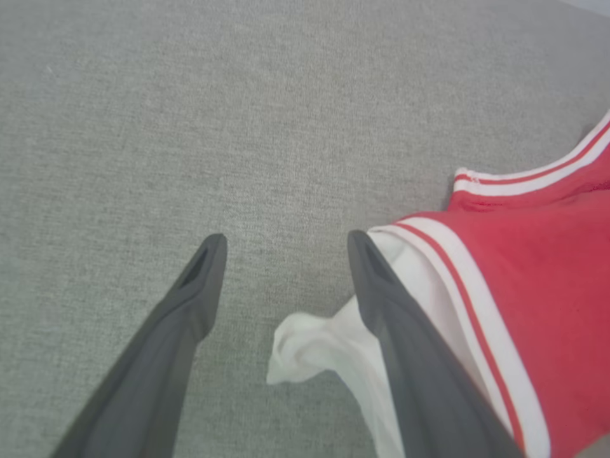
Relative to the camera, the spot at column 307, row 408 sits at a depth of 14.3 centimetres.
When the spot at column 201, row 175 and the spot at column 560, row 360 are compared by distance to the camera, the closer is the spot at column 560, row 360.
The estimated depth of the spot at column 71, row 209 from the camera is 15.3 centimetres.
